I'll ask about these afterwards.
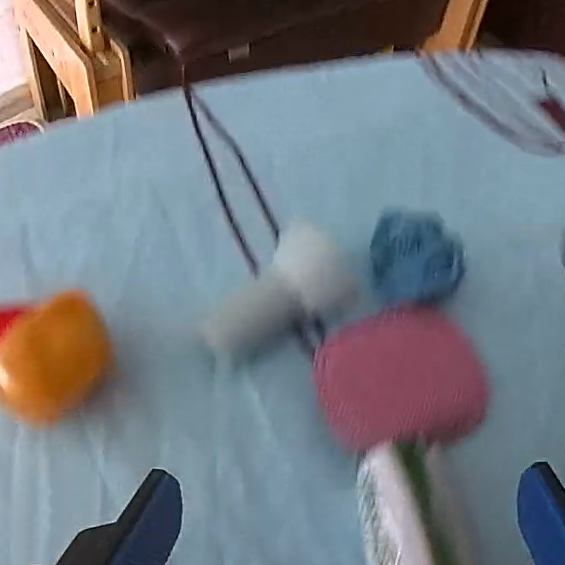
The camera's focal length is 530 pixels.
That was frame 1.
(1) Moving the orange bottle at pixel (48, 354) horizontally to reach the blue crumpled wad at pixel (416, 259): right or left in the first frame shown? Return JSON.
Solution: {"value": "right"}
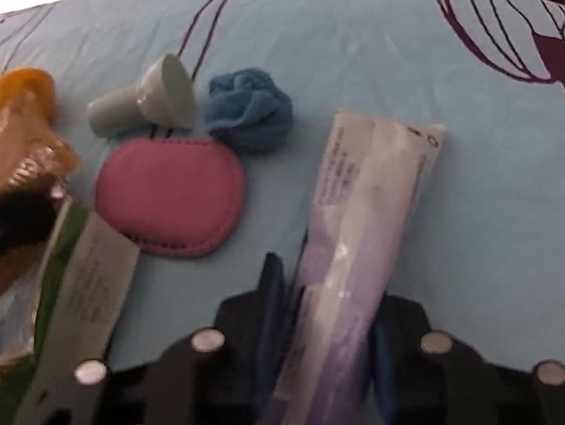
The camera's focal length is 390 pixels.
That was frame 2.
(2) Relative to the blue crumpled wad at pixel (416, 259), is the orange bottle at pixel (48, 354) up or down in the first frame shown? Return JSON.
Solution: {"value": "down"}
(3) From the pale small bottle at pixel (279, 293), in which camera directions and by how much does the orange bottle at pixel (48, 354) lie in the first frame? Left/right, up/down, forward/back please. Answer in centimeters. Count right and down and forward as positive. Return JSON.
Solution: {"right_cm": -5.7, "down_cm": 1.8, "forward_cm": -3.8}
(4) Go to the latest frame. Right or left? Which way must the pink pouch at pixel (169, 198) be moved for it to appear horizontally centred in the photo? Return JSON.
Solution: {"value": "right"}
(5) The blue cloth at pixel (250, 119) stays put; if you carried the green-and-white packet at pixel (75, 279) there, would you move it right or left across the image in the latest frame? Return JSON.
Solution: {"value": "right"}
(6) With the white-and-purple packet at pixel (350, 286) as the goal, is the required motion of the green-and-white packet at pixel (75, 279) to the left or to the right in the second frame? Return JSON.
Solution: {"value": "right"}
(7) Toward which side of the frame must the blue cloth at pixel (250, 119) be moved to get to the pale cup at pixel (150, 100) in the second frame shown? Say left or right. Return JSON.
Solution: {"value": "left"}
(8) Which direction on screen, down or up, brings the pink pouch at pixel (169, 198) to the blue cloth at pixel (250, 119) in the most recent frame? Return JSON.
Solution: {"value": "up"}
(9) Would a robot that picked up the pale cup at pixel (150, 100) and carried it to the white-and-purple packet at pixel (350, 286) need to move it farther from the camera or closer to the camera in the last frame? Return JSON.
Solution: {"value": "closer"}
